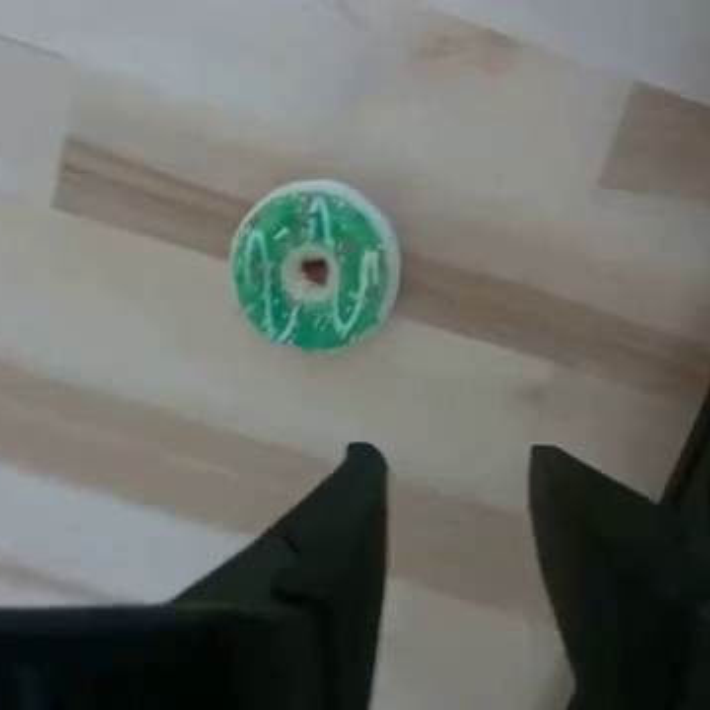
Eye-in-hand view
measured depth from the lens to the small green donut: 18 centimeters
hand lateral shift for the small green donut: left by 3 centimeters
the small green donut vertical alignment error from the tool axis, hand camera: up by 2 centimeters
